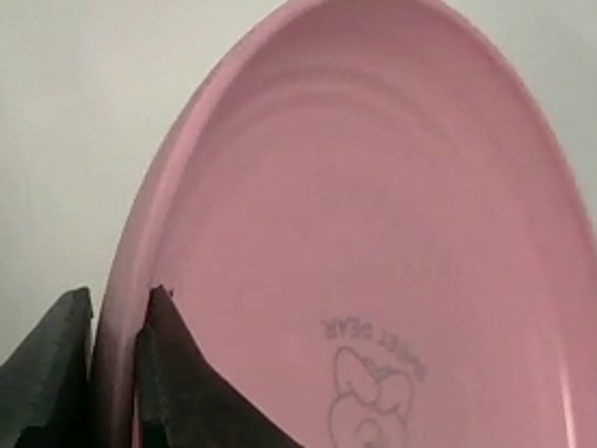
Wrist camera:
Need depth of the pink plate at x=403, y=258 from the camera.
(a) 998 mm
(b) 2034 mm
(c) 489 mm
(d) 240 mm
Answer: d
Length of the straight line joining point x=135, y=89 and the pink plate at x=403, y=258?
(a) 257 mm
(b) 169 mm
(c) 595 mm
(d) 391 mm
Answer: a
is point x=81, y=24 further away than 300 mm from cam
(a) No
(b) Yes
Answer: b
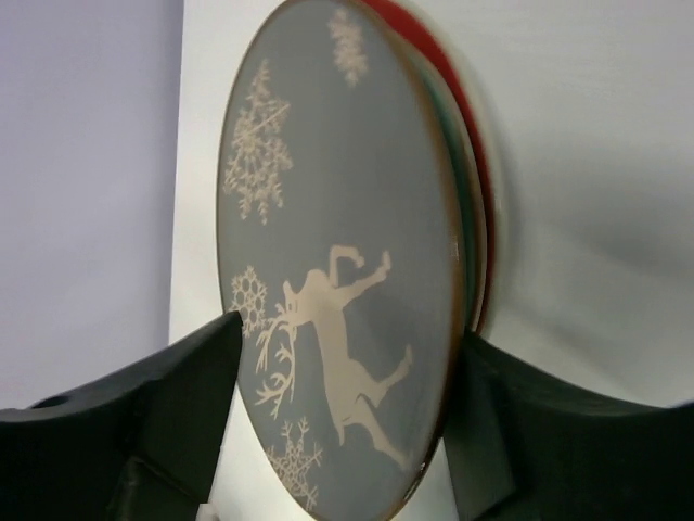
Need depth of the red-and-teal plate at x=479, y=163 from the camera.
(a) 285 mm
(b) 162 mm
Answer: b
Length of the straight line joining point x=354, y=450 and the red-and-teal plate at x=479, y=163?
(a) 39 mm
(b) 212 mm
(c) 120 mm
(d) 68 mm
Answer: c
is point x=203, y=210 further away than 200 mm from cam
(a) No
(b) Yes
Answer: b
